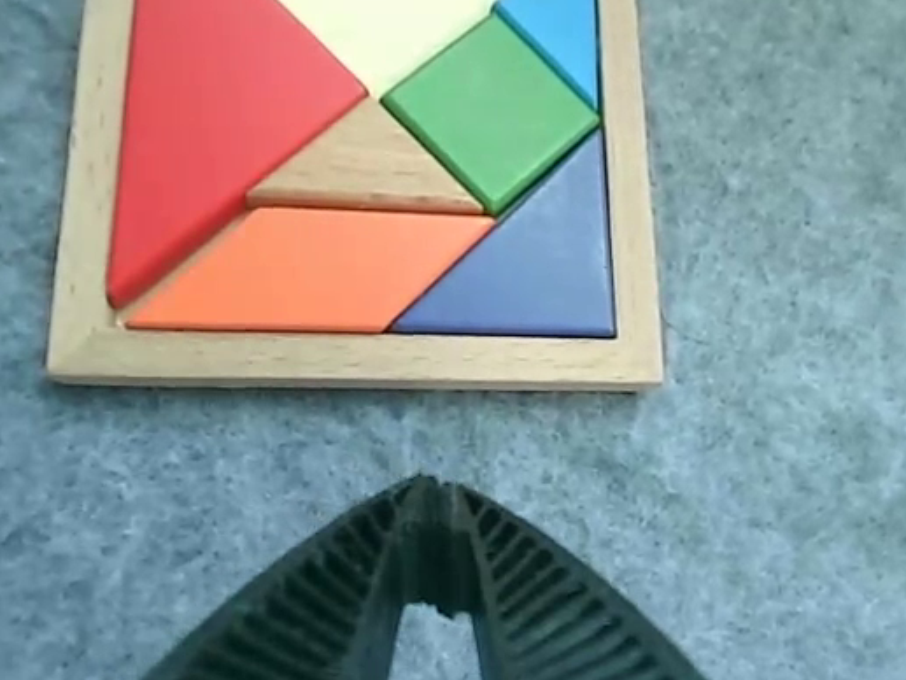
(1) Can the hand, opened 3 inches, get around the green square? (yes/no)
Solution: yes
(2) I'd like the distance from the camera to the dark blue triangle at (542, 263).
Solution: The distance between the lens and the dark blue triangle at (542, 263) is 6.8 inches.
(3) Measure the red triangle at (216, 86) to the dark blue triangle at (542, 263), straight line.
Solution: The direct distance between the red triangle at (216, 86) and the dark blue triangle at (542, 263) works out to 3.1 inches.
(4) How much is the distance from the green square at (486, 104) to the tray at (637, 193)?
Solution: Measured point to point, the green square and the tray are 1.6 inches apart.
